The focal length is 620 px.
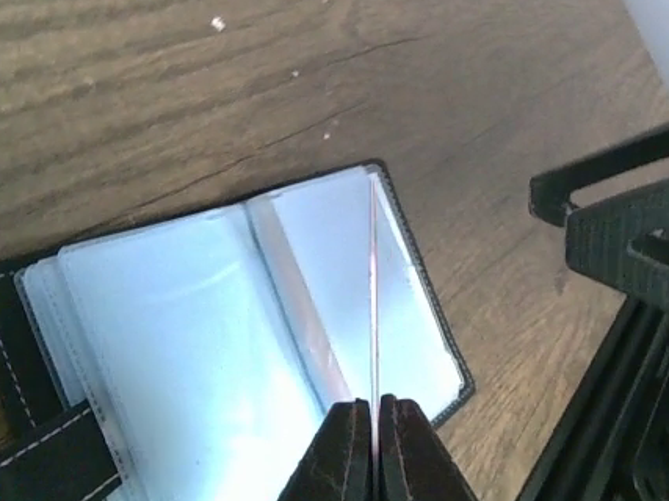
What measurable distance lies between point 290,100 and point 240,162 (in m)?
0.038

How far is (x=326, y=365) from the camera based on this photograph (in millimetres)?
198

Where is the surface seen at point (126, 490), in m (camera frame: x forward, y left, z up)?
(0.151, 0.049, -0.057)

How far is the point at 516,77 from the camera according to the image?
354mm

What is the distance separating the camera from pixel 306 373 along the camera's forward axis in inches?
7.71

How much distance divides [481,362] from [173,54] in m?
0.176

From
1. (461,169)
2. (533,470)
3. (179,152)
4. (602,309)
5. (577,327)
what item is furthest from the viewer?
(602,309)

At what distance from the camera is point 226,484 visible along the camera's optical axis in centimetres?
16.9

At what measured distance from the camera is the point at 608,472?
0.302m

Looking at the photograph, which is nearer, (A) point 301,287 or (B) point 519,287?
(A) point 301,287

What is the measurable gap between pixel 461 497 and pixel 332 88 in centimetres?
21.0

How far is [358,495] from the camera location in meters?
0.068

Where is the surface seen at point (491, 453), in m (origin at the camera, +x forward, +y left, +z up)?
(0.256, -0.065, -0.084)

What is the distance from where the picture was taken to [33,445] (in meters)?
0.139

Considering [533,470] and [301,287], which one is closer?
[301,287]

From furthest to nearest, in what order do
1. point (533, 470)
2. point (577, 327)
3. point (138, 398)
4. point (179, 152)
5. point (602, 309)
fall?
point (602, 309) → point (577, 327) → point (533, 470) → point (179, 152) → point (138, 398)

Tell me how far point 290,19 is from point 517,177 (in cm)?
15.1

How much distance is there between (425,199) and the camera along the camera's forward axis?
27.1 cm

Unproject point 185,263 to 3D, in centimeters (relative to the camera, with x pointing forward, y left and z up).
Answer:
(17.7, 4.2, -0.4)

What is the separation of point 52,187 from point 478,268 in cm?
18.4

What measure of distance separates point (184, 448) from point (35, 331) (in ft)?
0.154

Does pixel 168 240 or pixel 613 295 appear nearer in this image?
pixel 168 240

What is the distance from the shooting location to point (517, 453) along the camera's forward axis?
0.268m
